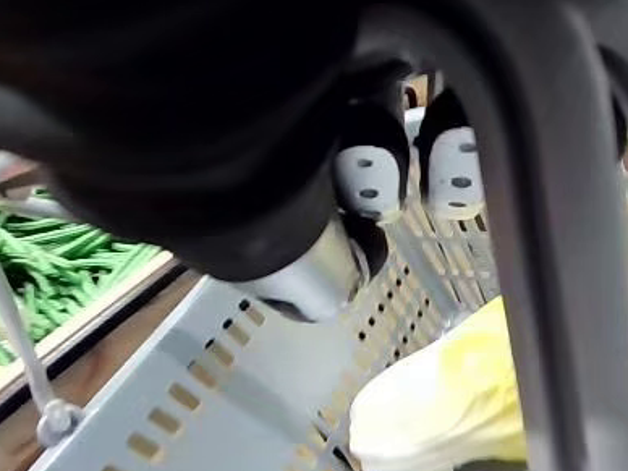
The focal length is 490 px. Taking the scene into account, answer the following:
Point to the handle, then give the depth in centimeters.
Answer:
(564, 306), 5.2 centimeters

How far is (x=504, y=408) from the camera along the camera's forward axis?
263mm

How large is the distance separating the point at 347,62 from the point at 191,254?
0.039 meters

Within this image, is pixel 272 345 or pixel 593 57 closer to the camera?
pixel 593 57

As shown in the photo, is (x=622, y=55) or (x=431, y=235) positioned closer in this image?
(x=622, y=55)

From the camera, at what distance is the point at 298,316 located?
0.106 meters

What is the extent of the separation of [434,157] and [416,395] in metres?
0.232

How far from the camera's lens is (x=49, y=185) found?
0.235 feet

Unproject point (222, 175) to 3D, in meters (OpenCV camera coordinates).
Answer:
(-0.012, -0.008, 0.068)

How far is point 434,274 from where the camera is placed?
378 millimetres

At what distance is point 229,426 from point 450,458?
12.7cm

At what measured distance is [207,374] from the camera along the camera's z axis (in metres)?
0.271

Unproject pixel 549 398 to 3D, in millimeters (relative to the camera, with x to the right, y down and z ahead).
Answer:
(28, 19, 55)

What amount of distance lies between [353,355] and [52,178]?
28.9 centimetres

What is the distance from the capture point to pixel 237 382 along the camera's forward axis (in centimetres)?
28.1

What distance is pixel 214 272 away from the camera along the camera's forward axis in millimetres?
86

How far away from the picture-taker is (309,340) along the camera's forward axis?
315 millimetres

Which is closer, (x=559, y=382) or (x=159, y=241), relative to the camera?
(x=559, y=382)
